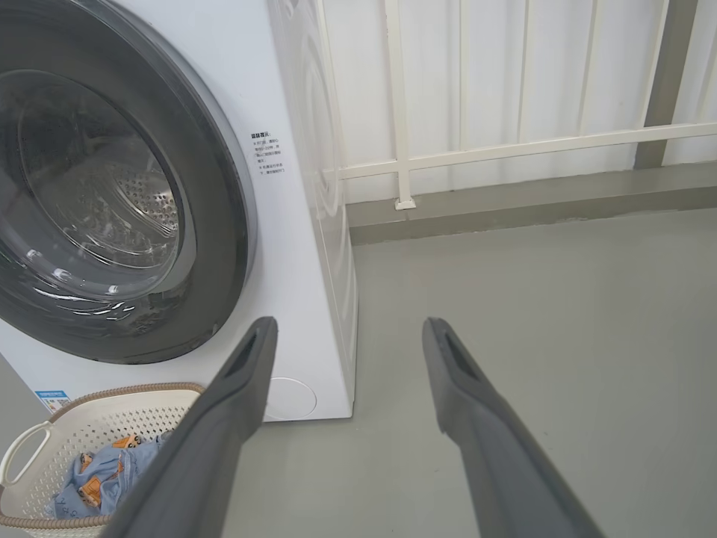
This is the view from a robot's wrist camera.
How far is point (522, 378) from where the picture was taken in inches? 26.5 inches
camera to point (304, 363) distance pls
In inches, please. 21.6 inches
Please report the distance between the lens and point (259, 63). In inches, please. 14.0 inches
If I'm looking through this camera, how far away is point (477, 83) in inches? 43.6 inches
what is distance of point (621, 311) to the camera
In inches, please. 31.2 inches
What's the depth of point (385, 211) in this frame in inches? 49.5 inches
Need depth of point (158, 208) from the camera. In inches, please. 18.8 inches
